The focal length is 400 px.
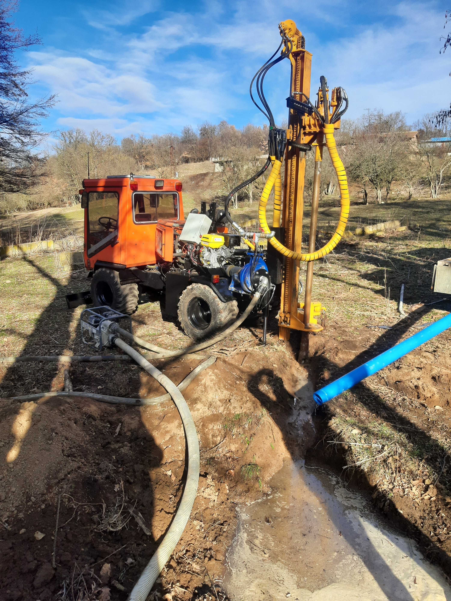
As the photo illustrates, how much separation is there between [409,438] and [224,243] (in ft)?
10.8

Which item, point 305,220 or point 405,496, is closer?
point 405,496

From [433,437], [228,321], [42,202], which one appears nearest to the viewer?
[433,437]

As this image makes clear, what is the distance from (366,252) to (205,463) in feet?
29.6

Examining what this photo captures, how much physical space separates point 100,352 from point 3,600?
11.0ft

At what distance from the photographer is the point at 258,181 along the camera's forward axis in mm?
23062

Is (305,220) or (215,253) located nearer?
(215,253)

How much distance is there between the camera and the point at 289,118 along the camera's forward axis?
15.3ft

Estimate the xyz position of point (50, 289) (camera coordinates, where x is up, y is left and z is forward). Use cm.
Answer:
(25, 391, 887)

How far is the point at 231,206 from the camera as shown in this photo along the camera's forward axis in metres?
24.2

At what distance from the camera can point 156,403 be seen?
3941 mm

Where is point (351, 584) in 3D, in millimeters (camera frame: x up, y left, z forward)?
(-1918, -850, 2682)

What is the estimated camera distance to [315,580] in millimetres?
2705

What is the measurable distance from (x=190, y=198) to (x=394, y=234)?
18.2m

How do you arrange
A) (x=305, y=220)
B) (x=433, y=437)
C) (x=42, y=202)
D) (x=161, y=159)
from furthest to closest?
(x=161, y=159)
(x=42, y=202)
(x=305, y=220)
(x=433, y=437)

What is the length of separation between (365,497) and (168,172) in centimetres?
3203

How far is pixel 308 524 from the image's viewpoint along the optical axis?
125 inches

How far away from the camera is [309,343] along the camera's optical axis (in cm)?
562

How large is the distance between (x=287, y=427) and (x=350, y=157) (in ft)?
78.4

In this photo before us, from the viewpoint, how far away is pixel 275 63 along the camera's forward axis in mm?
4539

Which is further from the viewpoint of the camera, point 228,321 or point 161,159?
point 161,159

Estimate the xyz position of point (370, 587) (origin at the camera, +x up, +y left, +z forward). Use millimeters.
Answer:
(-1924, -973, 2656)

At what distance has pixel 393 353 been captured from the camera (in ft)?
12.9
